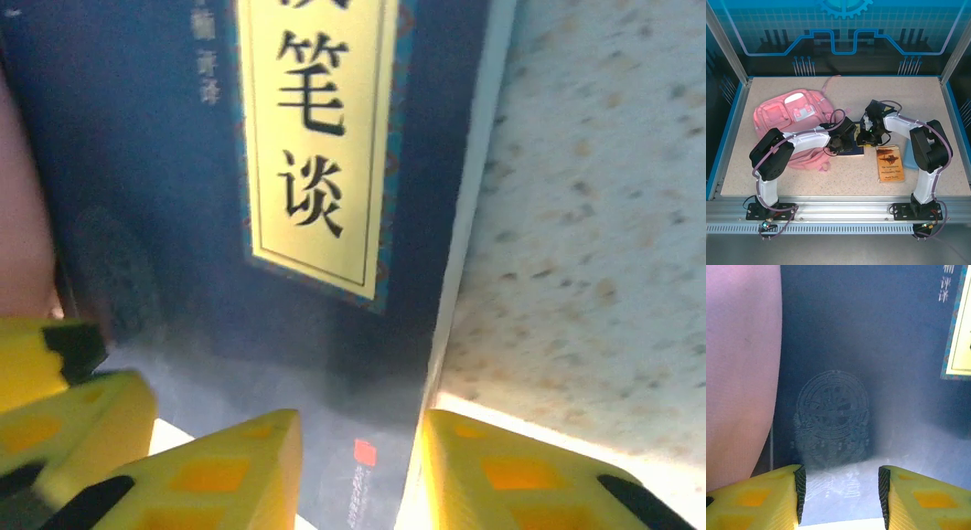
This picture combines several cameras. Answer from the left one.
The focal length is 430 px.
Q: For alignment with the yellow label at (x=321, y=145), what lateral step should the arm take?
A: 0.7 centimeters left
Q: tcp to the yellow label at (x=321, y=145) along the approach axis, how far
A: 0.9 centimeters
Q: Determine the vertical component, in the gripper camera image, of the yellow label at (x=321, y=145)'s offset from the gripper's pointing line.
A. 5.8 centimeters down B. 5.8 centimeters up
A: B
